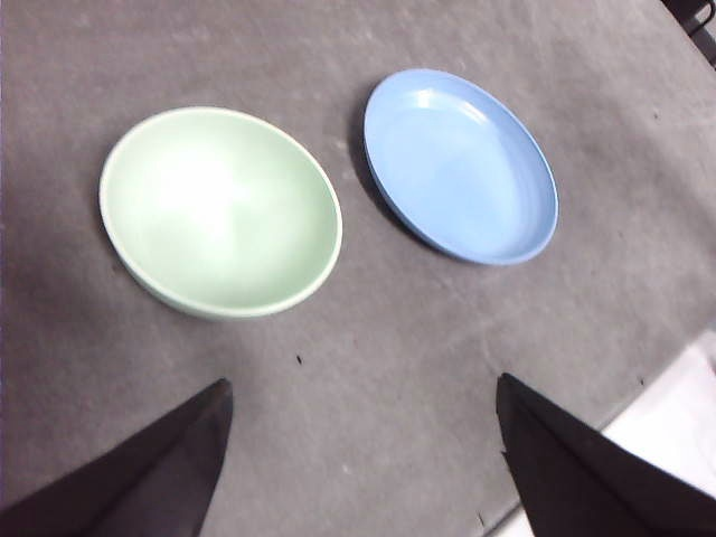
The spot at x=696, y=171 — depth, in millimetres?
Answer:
~689 millimetres
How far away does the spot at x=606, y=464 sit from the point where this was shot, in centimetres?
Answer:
~8.1 centimetres
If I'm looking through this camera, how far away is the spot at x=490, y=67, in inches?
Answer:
~22.9 inches
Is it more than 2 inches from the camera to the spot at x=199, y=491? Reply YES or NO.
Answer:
YES
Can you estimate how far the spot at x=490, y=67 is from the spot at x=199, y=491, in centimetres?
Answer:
~57.8 centimetres
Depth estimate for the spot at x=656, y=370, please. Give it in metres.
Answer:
~0.478 metres
